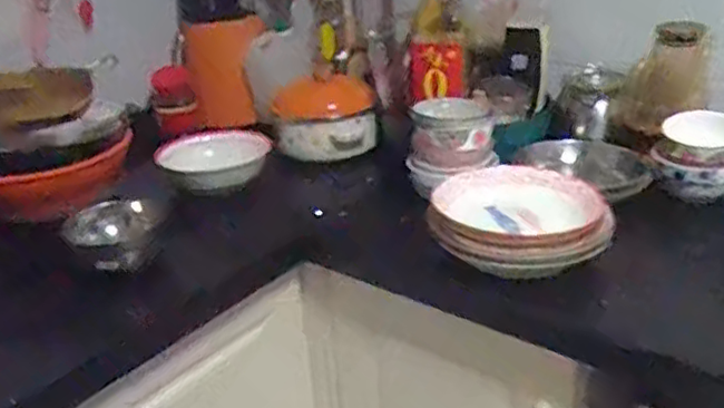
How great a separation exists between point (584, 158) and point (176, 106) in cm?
71.6

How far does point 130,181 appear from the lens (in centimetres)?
124.6

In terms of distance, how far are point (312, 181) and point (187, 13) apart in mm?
370

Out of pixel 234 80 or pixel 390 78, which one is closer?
pixel 390 78

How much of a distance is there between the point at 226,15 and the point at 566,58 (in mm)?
604

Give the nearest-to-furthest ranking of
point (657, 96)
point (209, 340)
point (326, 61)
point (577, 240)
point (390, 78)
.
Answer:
point (577, 240), point (209, 340), point (657, 96), point (390, 78), point (326, 61)

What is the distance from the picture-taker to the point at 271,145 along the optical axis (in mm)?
1137

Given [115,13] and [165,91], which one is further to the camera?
[165,91]

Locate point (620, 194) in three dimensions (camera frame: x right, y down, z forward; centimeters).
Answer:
(36.0, -1.3, 98.1)

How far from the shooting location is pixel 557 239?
0.795 meters

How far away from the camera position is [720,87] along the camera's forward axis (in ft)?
3.412

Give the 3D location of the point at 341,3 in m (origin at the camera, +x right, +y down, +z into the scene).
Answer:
(-0.036, -0.348, 1.226)

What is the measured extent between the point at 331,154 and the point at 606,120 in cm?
43.2

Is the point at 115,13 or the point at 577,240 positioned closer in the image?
the point at 577,240

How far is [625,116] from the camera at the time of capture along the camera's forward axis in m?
1.018

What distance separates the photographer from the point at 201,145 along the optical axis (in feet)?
3.641

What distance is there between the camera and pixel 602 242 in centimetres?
79.6

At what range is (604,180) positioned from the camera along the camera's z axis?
99.8cm

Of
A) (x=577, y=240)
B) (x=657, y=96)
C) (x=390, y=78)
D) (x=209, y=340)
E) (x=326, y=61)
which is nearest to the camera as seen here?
(x=577, y=240)

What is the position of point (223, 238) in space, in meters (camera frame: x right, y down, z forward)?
(-0.223, 0.055, 1.136)

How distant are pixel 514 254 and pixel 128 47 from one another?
74.3 centimetres

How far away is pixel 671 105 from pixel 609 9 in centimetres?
16.6

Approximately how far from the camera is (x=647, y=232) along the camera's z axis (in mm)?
967
